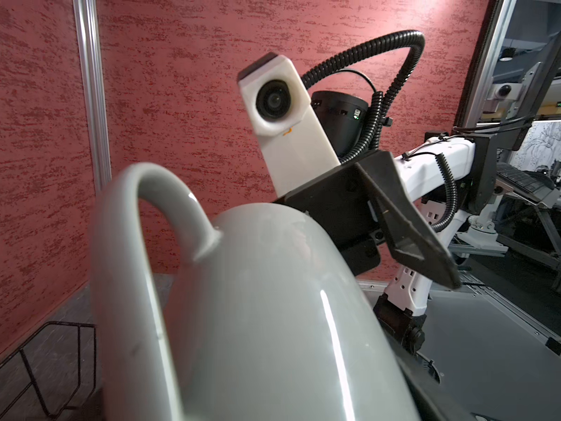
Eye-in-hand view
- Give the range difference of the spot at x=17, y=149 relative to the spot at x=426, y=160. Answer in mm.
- 85 mm
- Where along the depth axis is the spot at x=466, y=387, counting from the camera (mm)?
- 501 mm
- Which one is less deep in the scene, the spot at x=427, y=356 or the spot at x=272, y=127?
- the spot at x=272, y=127
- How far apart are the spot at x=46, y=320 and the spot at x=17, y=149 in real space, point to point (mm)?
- 347 mm
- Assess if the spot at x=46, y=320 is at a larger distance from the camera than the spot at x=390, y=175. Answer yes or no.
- yes
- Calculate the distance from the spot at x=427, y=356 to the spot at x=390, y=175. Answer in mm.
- 604 mm
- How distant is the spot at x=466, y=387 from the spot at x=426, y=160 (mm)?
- 463 mm
